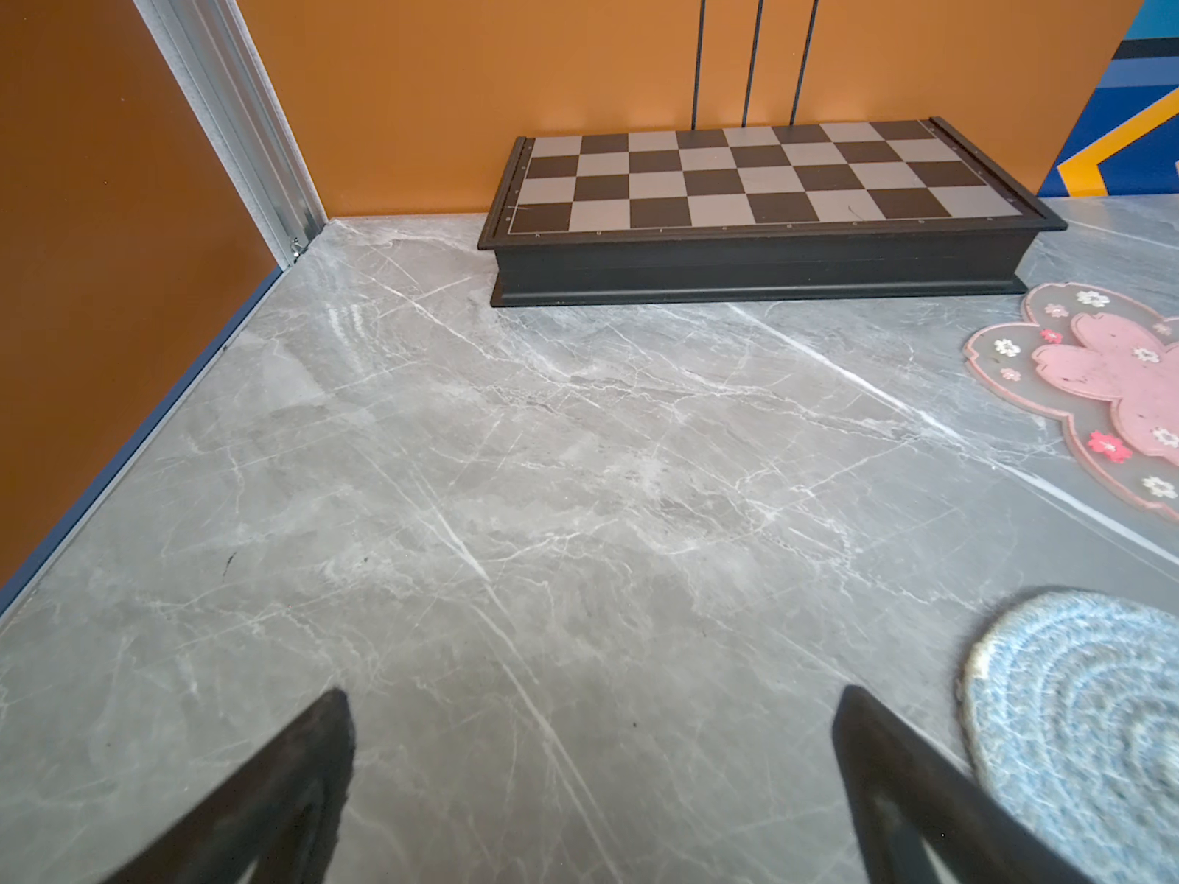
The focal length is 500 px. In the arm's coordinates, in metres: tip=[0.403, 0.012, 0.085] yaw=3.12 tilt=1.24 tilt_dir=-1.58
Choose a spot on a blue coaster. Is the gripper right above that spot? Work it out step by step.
Blue coaster: at (1139, 741)
Where the gripper would land: (600, 800)
Offset right in the picture ≈ 0.160 m
Offset up in the picture ≈ 0.010 m
Picture right, in the arm's axes = (cos(yaw), sin(yaw)) = (cos(3.12), sin(3.12)) = (-1.000, 0.022)
Picture up, in the arm's axes = (-sin(yaw), cos(yaw)) = (-0.022, -1.000)
Move = offset right × picture right + offset up × picture up = 0.160 × (-1.000, 0.022) + 0.010 × (-0.022, -1.000) = (-0.160, -0.006) m
Target = tip + move = (0.403, 0.012) + (-0.160, -0.006) = (0.243, 0.006) m
Distance to move = √((-0.160)² + (-0.006)²) = 0.160 m
Lined up (within 0.02 m)? 0.160 ≥ 0.02, so no
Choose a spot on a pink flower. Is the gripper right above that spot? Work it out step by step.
Pink flower: at (1174, 394)
Where the gripper would land: (600, 800)
Offset right in the picture ≈ 0.271 m
Offset up in the picture ≈ 0.141 m
Picture right, in the arm's axes = (cos(yaw), sin(yaw)) = (cos(3.12), sin(3.12)) = (-1.000, 0.022)
Picture up, in the arm's axes = (-sin(yaw), cos(yaw)) = (-0.022, -1.000)
Move = offset right × picture right + offset up × picture up = 0.271 × (-1.000, 0.022) + 0.141 × (-0.022, -1.000) = (-0.274, -0.135) m
Target = tip + move = (0.403, 0.012) + (-0.274, -0.135) = (0.129, -0.123) m
Distance to move = √((-0.274)² + (-0.135)²) = 0.305 m
Lined up (within 0.02 m)? 0.305 ≥ 0.02, so no
